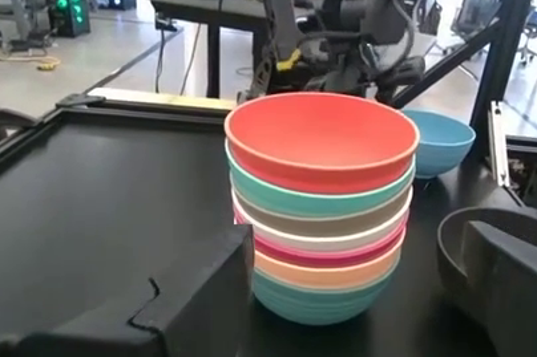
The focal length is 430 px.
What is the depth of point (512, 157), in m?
0.80
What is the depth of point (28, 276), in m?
0.41
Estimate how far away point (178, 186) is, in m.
0.57
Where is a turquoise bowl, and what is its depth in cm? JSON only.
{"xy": [302, 305], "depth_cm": 34.6}
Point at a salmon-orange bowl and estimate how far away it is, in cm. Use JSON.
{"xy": [309, 278], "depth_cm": 32.6}
